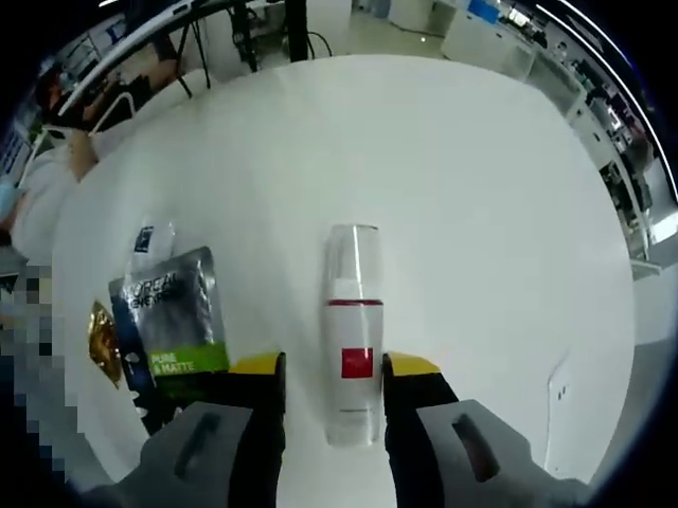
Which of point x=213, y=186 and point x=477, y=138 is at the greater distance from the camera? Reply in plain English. It would be point x=477, y=138.
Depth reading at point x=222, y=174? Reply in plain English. Close to 152 mm.
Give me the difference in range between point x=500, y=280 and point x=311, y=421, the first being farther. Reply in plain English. by 28 mm
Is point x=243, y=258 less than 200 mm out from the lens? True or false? True
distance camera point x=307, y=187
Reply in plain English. It's 151 mm away.
